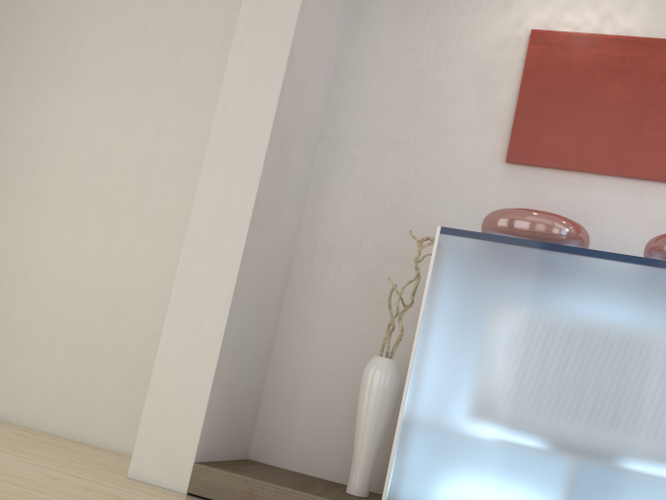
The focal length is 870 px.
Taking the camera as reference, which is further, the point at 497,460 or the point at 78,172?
the point at 78,172

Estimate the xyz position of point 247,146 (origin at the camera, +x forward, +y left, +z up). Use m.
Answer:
(4.65, 0.46, 0.55)

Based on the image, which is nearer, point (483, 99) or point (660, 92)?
point (660, 92)

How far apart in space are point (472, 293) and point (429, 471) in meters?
0.86

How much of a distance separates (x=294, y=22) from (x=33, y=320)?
2.62 meters

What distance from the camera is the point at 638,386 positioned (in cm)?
387

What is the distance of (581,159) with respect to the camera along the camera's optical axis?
479 cm

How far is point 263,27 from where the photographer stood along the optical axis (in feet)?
15.7

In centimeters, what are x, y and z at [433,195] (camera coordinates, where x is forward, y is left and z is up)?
(504, -58, 31)

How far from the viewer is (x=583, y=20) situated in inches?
196

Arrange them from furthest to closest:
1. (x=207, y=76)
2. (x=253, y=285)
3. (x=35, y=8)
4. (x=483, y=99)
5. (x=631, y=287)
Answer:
(x=35, y=8) > (x=207, y=76) > (x=483, y=99) > (x=253, y=285) > (x=631, y=287)

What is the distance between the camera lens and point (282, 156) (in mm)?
4823

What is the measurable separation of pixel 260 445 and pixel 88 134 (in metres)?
2.41

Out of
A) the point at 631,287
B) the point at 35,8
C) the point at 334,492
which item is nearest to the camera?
the point at 631,287

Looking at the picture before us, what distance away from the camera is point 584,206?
4770 millimetres

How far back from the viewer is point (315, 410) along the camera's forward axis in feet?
16.4

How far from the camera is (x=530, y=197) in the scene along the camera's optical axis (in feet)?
16.0

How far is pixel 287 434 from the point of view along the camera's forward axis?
16.4ft

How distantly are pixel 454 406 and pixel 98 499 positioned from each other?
165 centimetres

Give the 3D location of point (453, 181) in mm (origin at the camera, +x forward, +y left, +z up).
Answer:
(5016, -688, 392)

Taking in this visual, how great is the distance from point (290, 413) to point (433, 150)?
5.70 feet

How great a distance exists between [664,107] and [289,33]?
2053mm

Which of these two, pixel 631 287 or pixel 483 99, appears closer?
pixel 631 287
